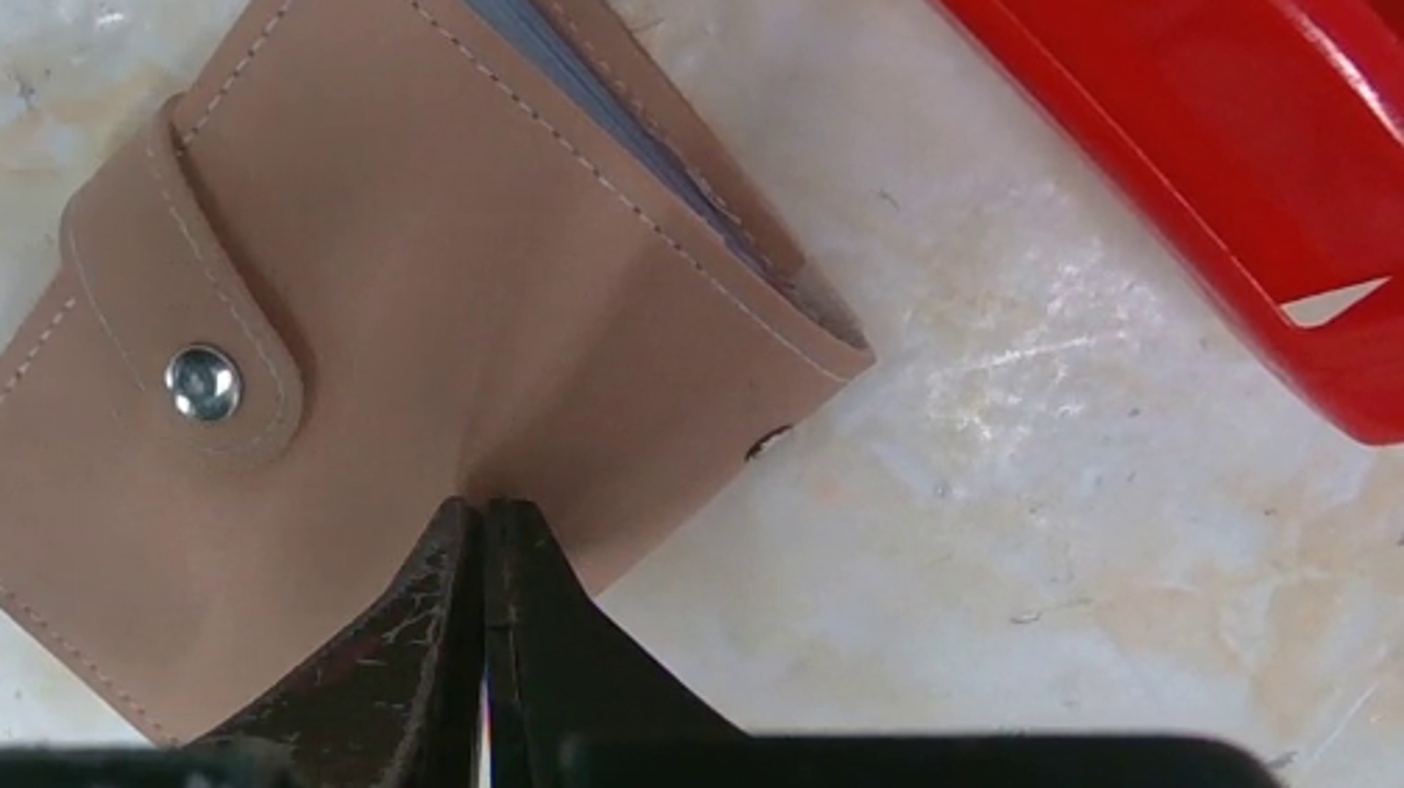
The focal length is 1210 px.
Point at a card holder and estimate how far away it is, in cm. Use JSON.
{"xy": [494, 285], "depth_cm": 13.7}
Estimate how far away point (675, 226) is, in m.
0.131
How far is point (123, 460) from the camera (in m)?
0.153
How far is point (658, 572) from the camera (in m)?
0.163
